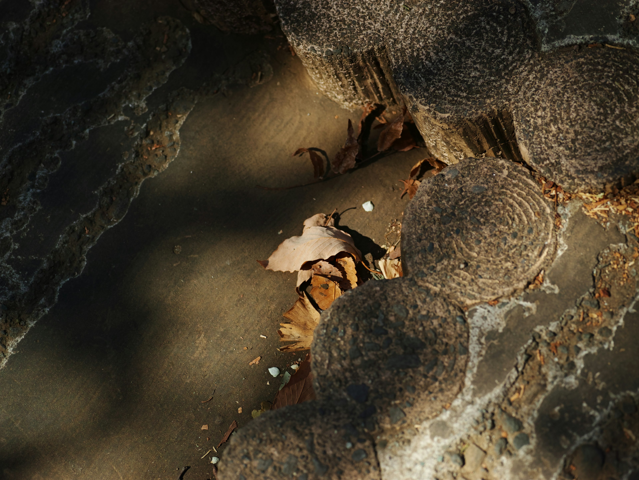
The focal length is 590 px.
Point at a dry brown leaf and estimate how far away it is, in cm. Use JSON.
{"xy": [310, 248], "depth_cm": 45.5}
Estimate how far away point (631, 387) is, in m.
0.344
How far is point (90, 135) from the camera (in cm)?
52.7
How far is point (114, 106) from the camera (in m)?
0.533
